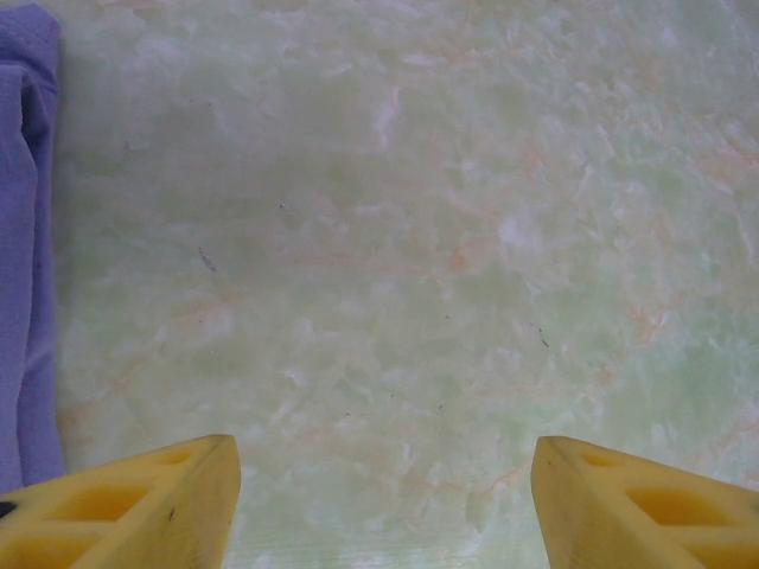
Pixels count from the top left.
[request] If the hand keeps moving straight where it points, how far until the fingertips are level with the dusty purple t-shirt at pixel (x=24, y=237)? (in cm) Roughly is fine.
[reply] It's 8 centimetres.
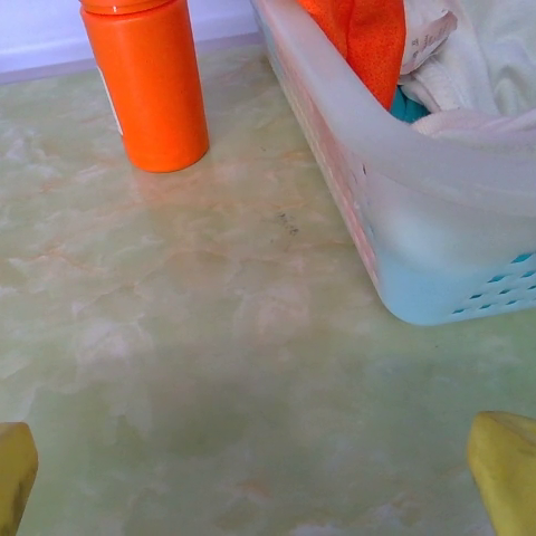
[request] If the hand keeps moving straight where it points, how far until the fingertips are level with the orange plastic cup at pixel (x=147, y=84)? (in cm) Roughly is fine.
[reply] It's 17 centimetres.
